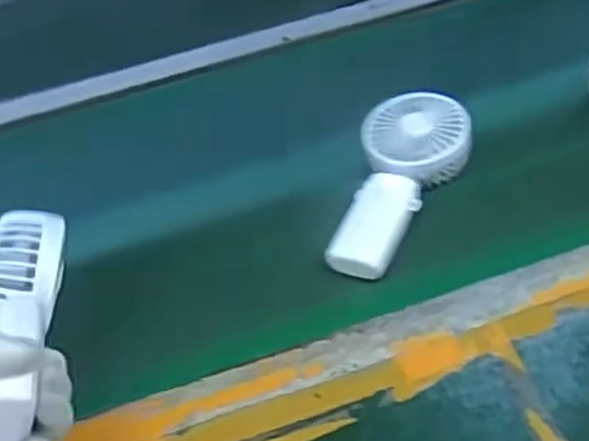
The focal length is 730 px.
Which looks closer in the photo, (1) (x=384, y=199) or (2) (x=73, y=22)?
(1) (x=384, y=199)

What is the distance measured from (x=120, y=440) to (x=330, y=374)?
143 millimetres

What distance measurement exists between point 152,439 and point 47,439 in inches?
2.70

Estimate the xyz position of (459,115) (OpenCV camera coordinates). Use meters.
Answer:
(0.139, -0.088, 0.601)

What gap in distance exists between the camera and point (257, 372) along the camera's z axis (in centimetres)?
52.1

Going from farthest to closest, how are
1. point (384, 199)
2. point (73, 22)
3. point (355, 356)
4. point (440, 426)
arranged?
point (73, 22) → point (384, 199) → point (355, 356) → point (440, 426)

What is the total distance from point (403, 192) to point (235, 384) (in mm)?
199

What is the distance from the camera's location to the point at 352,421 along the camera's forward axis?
469 mm

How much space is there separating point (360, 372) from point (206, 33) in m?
0.699

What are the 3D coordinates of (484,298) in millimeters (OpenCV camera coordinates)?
(138, 57, 516)

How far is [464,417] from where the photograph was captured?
0.455m

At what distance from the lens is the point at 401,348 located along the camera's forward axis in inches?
19.66

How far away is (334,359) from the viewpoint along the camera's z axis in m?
0.512

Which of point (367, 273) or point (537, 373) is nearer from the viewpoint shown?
point (537, 373)

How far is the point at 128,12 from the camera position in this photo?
104.8 centimetres

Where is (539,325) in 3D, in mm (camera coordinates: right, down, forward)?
(169, 73, 486)

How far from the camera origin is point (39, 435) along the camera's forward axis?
17.47 inches

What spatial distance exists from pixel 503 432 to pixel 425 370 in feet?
0.216

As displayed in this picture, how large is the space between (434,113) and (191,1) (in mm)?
565

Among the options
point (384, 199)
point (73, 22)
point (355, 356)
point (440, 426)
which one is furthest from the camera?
point (73, 22)

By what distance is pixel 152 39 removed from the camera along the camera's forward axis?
1069mm

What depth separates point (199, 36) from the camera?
1.070 metres
